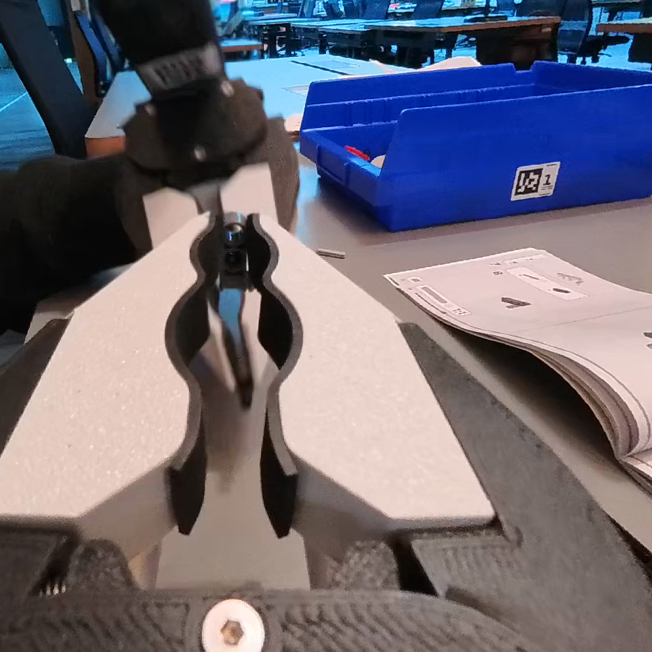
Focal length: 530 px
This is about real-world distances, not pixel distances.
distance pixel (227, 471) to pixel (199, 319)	140 millimeters
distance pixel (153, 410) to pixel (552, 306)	313 millimeters
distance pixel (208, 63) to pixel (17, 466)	230 millimeters
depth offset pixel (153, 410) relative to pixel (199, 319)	-28 millimeters
